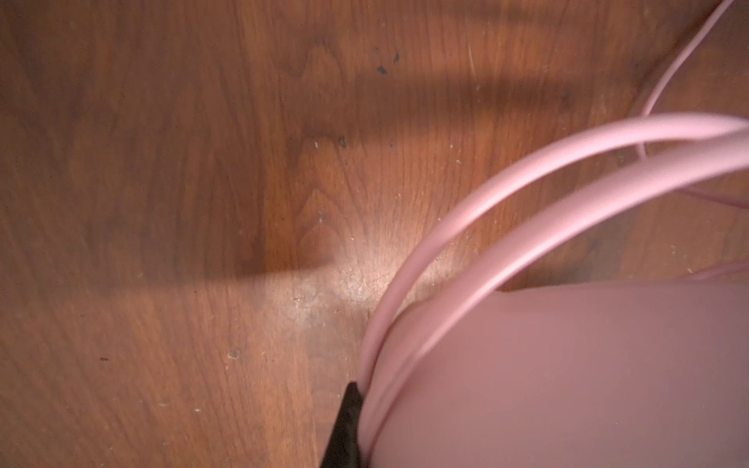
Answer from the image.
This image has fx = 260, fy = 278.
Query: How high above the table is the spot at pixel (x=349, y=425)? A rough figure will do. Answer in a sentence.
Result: Relative to the table, the height of the spot at pixel (x=349, y=425) is 3 inches.
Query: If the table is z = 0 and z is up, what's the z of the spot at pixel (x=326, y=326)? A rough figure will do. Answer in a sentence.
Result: Measured up from the table, the spot at pixel (x=326, y=326) is at 0 inches.
